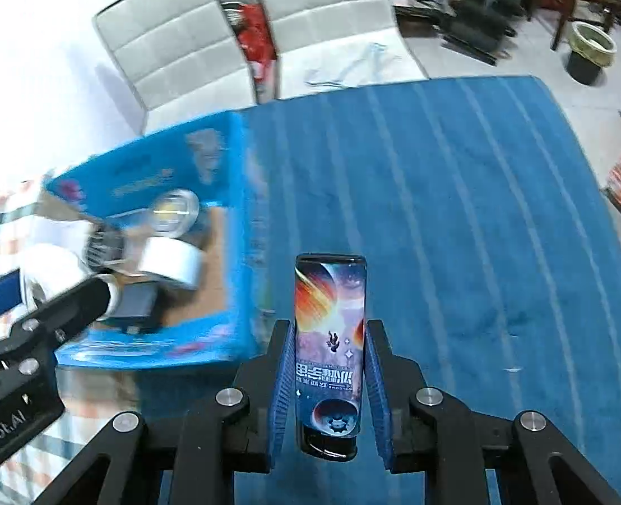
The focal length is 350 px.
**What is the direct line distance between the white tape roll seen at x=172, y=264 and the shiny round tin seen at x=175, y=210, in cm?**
6.5 centimetres.

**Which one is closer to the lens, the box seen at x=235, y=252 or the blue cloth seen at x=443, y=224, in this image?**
The box.

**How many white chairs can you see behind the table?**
Two

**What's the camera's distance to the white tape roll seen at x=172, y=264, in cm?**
33.1 centimetres.

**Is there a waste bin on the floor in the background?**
Yes

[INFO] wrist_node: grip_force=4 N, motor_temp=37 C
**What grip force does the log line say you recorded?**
The log line gives a grip force of 4 N.

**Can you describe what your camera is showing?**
A black gripper holds a slim object with a colorful space-themed front above a table with a striped blue cloth, with an open blue box of assorted items to the left and white chairs behind.

